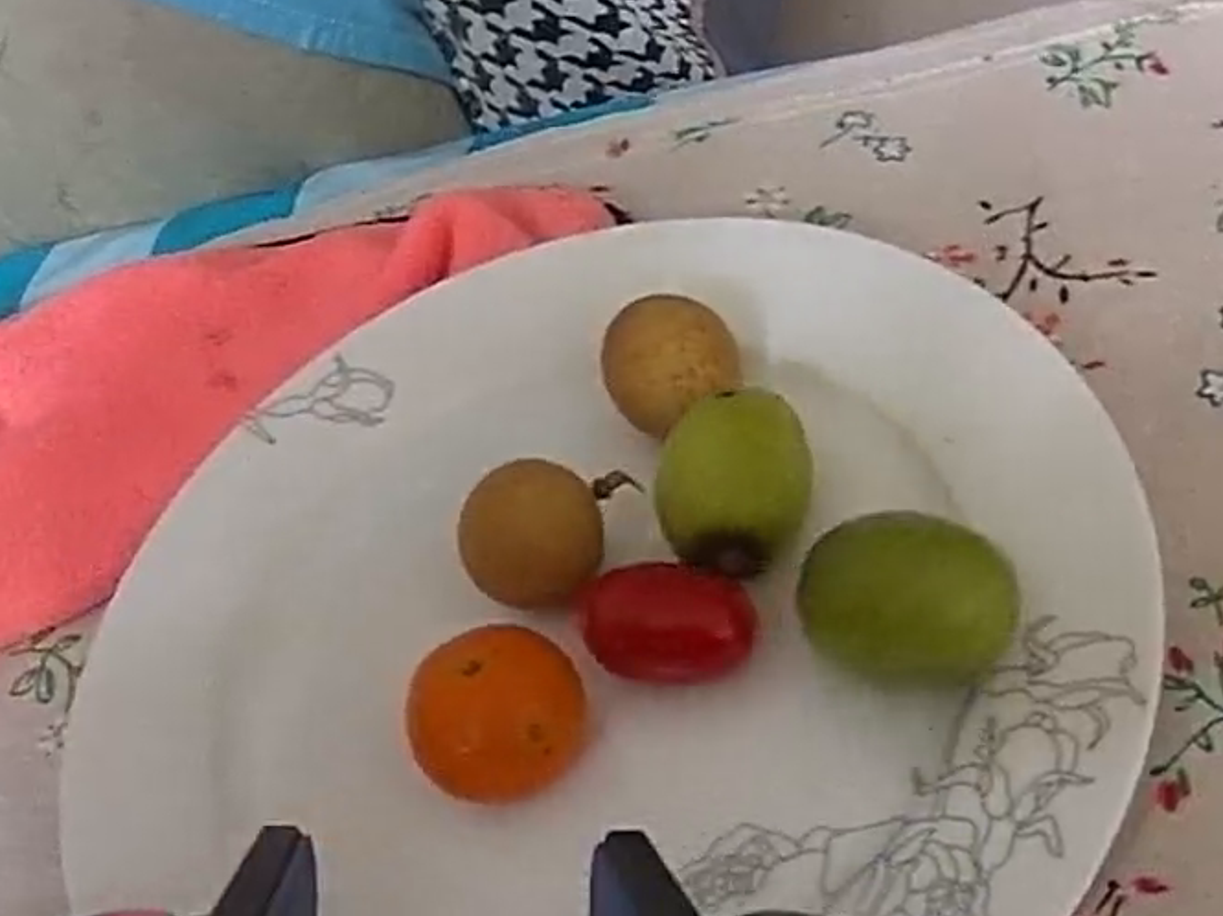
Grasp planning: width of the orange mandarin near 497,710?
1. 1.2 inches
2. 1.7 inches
1

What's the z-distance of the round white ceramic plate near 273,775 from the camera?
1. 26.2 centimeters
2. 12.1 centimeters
1

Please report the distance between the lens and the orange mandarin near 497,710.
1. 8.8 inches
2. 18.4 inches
1

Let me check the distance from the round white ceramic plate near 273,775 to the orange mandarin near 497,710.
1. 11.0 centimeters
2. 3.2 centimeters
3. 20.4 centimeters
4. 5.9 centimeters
4

